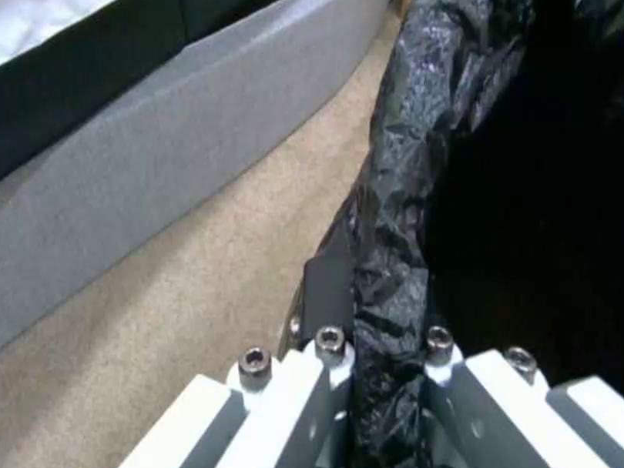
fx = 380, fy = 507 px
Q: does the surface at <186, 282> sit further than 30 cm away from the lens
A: Yes
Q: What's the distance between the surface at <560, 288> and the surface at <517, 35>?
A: 13.3 cm
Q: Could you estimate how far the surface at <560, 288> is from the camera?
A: 22.0 cm
